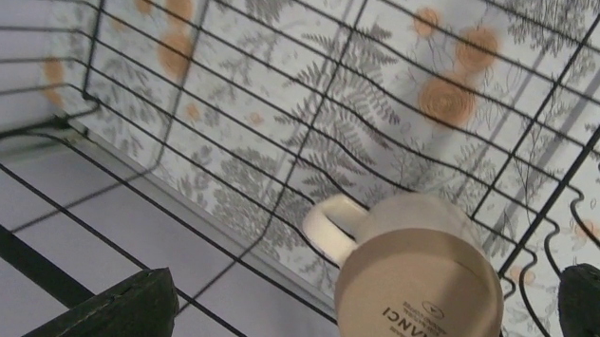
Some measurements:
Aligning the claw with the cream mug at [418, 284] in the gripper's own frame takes 2.8 cm right and 8.4 cm down.
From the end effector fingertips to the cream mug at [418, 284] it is 12.4 cm.
